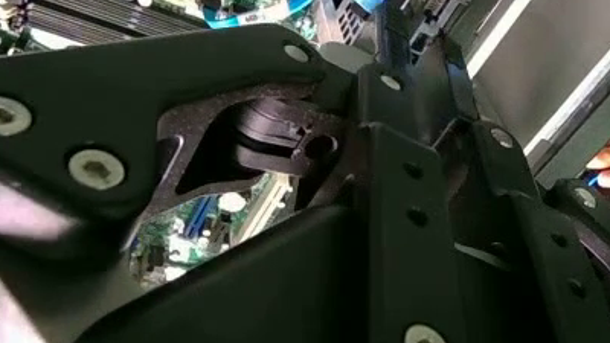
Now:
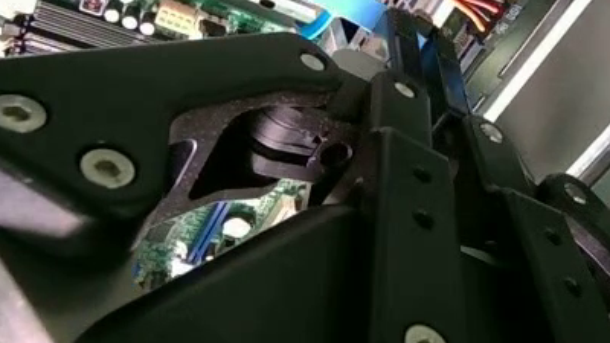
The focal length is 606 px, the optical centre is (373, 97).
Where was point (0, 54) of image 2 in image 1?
[3, 24]
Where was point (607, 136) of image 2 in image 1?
[581, 93]
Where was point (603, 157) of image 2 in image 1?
[576, 114]
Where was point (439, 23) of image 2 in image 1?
out of view
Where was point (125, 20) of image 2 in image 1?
out of view
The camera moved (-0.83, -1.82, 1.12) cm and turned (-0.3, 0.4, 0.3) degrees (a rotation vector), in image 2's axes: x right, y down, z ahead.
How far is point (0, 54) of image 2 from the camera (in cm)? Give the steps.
In image 1: (3, 24)
Lens distortion: small
With the camera's turn undone = (3, 24) rotated by (0.3, -0.4, -0.3) degrees = (-3, 22)
Shift in y = 22 - 54 = -32 px
Pixels from centre = 22 - 97 = -75 px
Depth = (focal length * move down - pixels from centre * move ahead) / shift = (606 * (-1.82) - (-75) * 1.12) / (-32) = (-1102.92 - (-84)) / (-32) = -1018.92 / (-32) = 31.8 cm
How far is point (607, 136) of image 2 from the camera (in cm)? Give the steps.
In image 1: (581, 93)
Lens distortion: small
With the camera's turn undone = (581, 93) rotated by (0.3, -0.4, -0.3) degrees = (576, 89)
Shift in y = 89 - 136 = -47 px
Pixels from centre = 89 - 97 = -8 px
Depth = (focal length * move down - pixels from centre * move ahead) / shift = (606 * (-1.82) - (-8) * 1.12) / (-47) = (-1102.92 - (-8.96)) / (-47) = -1093.96 / (-47) = 23.3 cm
